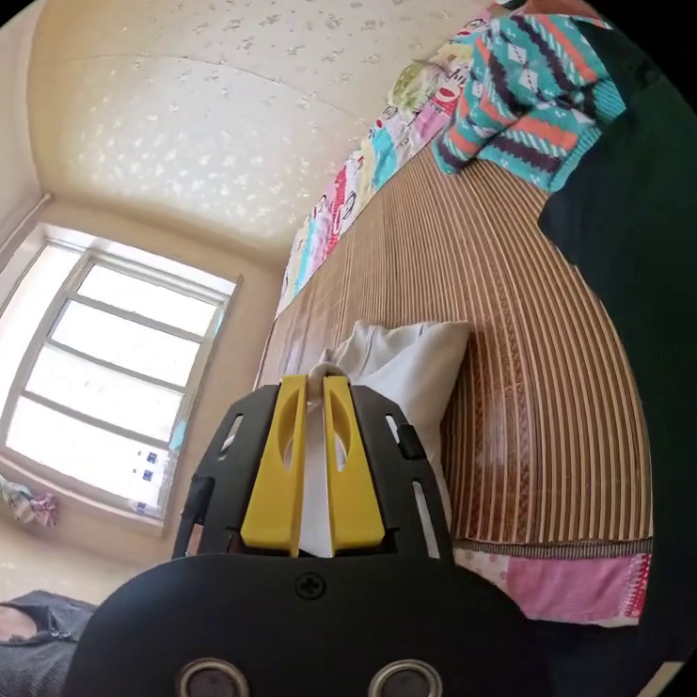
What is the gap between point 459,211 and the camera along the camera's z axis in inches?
18.47

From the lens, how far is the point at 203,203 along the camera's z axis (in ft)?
6.048

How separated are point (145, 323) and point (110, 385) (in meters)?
0.624

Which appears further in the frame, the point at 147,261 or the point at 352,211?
the point at 147,261

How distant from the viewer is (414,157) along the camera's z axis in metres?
0.721

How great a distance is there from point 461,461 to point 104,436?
2.277 m

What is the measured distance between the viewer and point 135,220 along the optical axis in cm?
183.9

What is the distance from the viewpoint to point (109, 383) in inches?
59.79

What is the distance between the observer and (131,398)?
5.175 ft

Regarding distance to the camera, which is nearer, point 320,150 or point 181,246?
point 320,150

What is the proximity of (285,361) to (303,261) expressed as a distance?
0.751 m

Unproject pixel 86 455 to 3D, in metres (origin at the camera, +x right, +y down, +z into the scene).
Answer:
(-1.943, 0.740, 1.204)

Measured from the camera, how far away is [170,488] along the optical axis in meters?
1.363

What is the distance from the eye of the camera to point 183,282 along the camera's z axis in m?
2.153

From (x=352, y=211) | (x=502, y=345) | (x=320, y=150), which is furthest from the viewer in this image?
(x=320, y=150)

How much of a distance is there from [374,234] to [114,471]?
7.269 ft

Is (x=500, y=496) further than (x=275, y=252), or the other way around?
(x=275, y=252)

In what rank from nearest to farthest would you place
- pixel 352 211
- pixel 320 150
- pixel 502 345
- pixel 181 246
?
pixel 502 345
pixel 352 211
pixel 320 150
pixel 181 246

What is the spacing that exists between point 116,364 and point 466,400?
2390mm

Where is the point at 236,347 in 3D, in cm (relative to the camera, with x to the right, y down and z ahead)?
(-89.2, -2.2, 198.3)

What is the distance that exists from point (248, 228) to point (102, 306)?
4.951ft

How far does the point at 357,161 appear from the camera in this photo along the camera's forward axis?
1335 mm

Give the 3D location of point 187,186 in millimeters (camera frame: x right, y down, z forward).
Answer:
(-1234, -1370, 1679)
